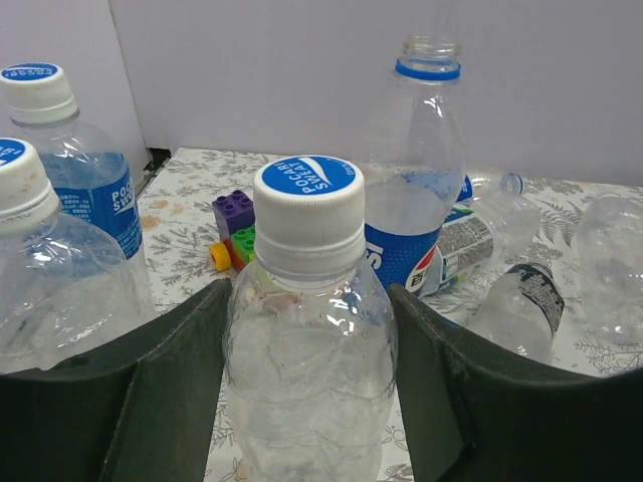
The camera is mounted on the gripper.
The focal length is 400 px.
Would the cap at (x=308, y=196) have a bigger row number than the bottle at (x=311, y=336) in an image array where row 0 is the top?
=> no
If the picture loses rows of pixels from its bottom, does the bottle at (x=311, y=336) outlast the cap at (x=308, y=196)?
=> no
